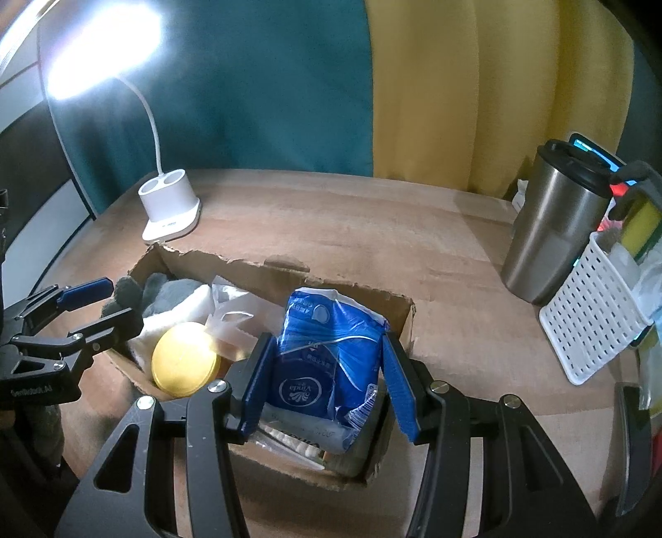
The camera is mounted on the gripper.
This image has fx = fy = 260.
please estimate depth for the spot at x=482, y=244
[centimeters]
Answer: 28.9 cm
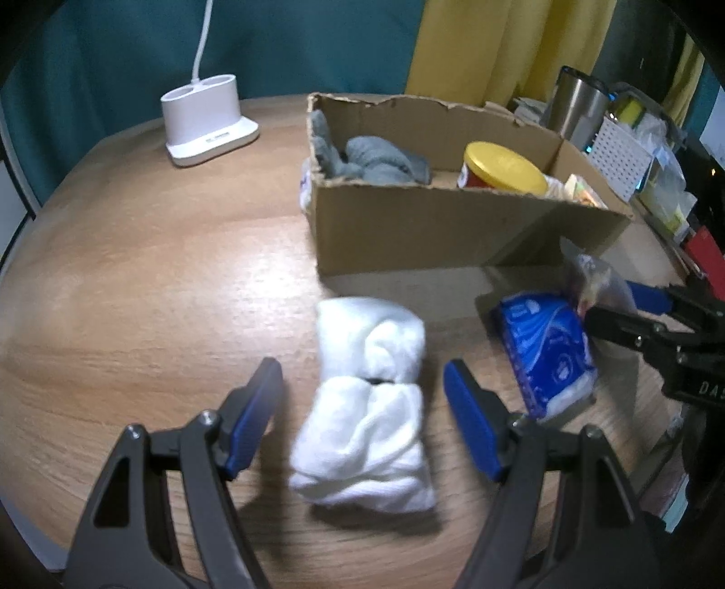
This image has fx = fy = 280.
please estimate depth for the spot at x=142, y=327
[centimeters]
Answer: 12.8 cm
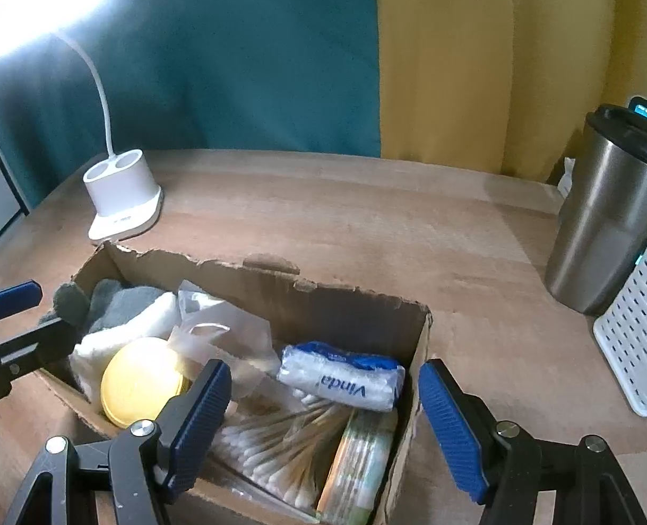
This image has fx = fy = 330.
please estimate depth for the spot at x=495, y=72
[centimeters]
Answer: 27.7 cm
